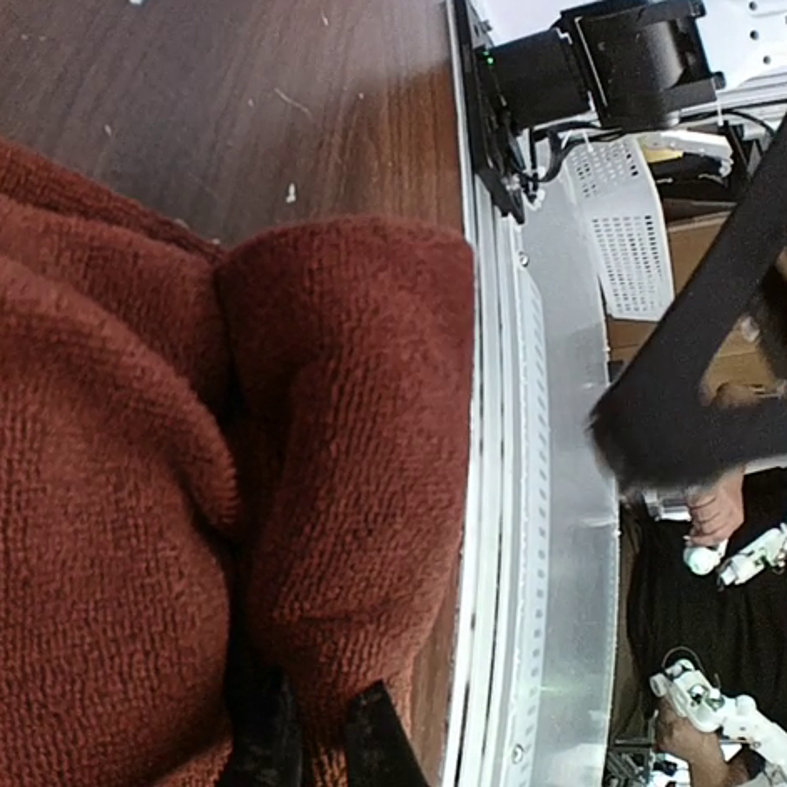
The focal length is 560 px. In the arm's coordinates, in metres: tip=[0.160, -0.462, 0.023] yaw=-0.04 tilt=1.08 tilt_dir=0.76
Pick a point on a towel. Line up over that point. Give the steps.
Towel: at (79, 436)
Where the gripper would land: (243, 676)
Error right in the image ≈ -0.049 m
Error up in the image ≈ 0.040 m
Image right, in the arm's axes = (cos(yaw), sin(yaw)) = (cos(-0.04), sin(-0.04)) = (0.999, -0.040)
Image up, in the arm's axes = (-sin(yaw), cos(yaw)) = (0.040, 0.999)
Move = error right × image right + error up × image up = -0.049 × (0.999, -0.040) + 0.040 × (0.040, 0.999) = (-0.047, 0.042) m
Goal = tip + move = (0.160, -0.462) + (-0.047, 0.042) = (0.113, -0.420) m
Distance to move = √((-0.047)² + 0.042²) = 0.063 m
Lined up to begin with (within 0.02 m)? 0.063 ≥ 0.02, so no
